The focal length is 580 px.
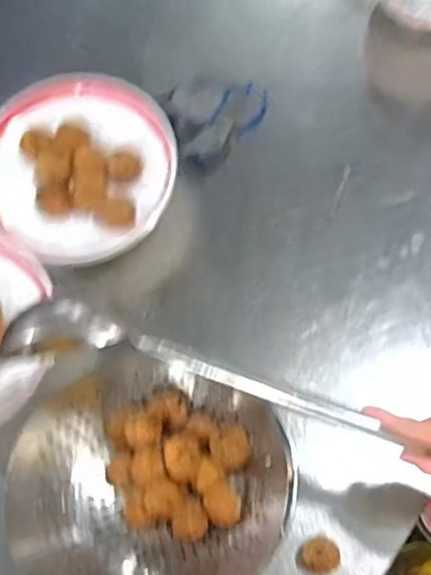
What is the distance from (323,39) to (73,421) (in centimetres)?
69.4

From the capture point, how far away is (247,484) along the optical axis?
0.644 metres

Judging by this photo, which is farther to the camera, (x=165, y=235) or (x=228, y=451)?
(x=165, y=235)

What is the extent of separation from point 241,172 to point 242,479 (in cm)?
42.7

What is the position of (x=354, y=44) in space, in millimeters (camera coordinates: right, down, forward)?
(220, -369, 948)

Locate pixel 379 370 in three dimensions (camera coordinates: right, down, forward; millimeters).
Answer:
(209, 105, 714)

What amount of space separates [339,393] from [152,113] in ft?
1.419

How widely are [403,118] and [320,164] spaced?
13.7 cm

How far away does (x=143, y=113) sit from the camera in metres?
0.816

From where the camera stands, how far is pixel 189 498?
637mm

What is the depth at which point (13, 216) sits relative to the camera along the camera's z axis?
79.7cm

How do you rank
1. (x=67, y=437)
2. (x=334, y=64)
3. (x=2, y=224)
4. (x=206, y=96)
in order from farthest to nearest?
(x=334, y=64), (x=206, y=96), (x=2, y=224), (x=67, y=437)

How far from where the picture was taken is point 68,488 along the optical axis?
66.9 centimetres

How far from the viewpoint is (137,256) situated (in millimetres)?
846

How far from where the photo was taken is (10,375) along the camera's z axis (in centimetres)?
71.0

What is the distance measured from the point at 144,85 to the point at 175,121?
0.204ft

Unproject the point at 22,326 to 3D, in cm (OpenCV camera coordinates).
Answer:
(-15.9, 3.6, 52.4)

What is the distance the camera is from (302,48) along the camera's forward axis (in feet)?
3.256

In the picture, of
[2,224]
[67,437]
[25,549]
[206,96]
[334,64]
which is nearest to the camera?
[25,549]

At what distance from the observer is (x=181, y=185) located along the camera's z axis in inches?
33.42

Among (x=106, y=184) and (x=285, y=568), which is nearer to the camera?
(x=285, y=568)

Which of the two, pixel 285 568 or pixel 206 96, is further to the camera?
pixel 206 96

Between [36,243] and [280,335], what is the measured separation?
0.323 m
